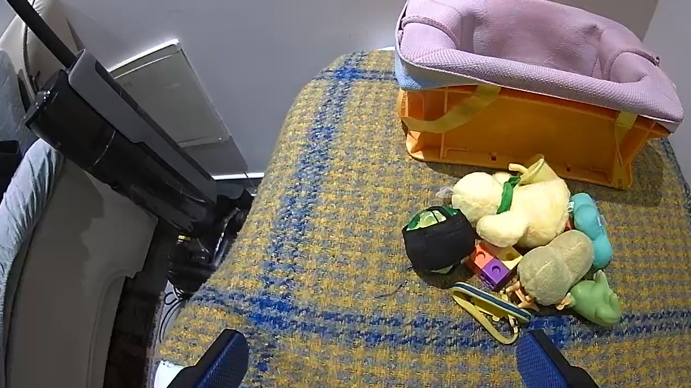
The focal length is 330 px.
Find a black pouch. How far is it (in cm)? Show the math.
Location: (437, 241)
Endpoints: (409, 260), (466, 218)
Apparent size = sqrt((466 - 409)^2 + (260 - 218)^2) = 71 px
True size: about 6.3 cm
Distance = focal length * true size / apparent size = 330 * 6.3 / 71 = 29.3 cm
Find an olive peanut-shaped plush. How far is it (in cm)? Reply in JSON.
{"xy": [556, 267], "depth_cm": 24.7}
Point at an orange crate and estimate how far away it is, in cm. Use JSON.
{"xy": [514, 140], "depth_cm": 31.2}
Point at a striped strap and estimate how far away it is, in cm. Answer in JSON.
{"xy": [485, 304], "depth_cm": 27.5}
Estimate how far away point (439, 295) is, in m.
0.292
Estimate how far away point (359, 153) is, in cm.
36.8
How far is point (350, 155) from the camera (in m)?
0.371
